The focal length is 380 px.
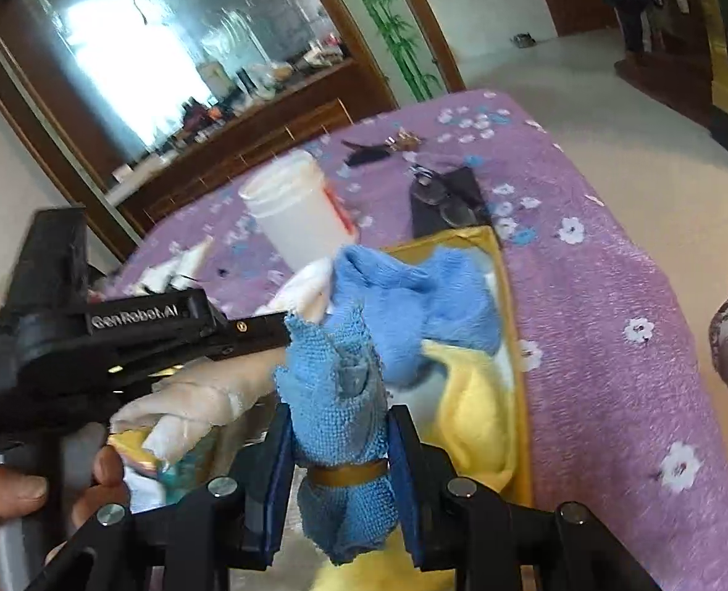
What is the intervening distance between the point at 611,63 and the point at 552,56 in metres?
0.70

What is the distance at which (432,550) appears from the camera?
2.48 inches

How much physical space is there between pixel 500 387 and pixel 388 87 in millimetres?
1324

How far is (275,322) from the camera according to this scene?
0.625 feet

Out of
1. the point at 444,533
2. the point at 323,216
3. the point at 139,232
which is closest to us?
the point at 444,533

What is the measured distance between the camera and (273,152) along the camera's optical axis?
126.3 centimetres

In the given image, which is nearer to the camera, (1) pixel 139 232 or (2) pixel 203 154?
(2) pixel 203 154

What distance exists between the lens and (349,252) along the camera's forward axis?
0.874 feet

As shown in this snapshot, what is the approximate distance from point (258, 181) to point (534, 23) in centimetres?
471.6

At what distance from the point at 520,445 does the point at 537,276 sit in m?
0.15

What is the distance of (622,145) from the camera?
1.55 meters

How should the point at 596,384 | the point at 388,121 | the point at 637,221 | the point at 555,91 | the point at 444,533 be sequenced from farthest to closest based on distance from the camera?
the point at 555,91 > the point at 637,221 > the point at 388,121 > the point at 596,384 > the point at 444,533

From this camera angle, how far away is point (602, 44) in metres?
2.75

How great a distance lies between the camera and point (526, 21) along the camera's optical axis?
10.688 feet

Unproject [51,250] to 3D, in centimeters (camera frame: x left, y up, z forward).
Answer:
(14.2, 2.3, 13.0)

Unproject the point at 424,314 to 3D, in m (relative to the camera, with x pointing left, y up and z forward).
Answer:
(-0.035, -0.011, 0.222)

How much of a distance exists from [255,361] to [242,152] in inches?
50.19

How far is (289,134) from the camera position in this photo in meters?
1.23

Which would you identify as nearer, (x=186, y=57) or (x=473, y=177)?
(x=473, y=177)

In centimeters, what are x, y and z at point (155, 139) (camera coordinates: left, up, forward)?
(94.1, 73.8, 146.0)

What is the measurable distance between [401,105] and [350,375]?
4.642ft

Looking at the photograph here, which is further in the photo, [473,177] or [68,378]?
[473,177]

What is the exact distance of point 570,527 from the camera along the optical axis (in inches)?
2.37
